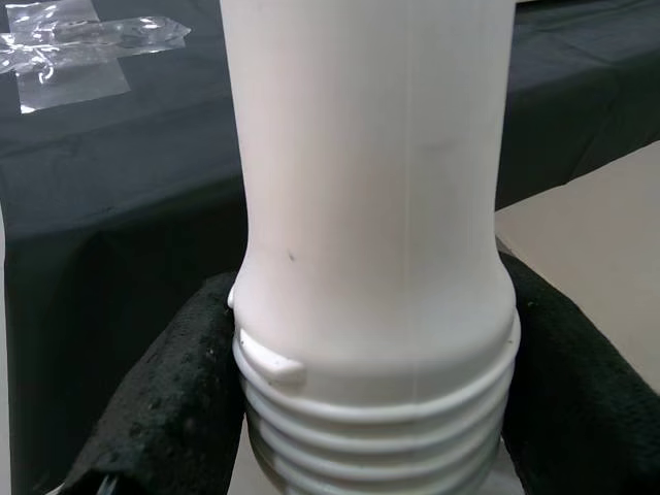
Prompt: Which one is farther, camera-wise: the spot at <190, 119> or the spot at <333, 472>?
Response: the spot at <190, 119>

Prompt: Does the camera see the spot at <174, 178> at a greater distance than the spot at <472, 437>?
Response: yes

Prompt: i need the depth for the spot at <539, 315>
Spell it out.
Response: seven centimetres

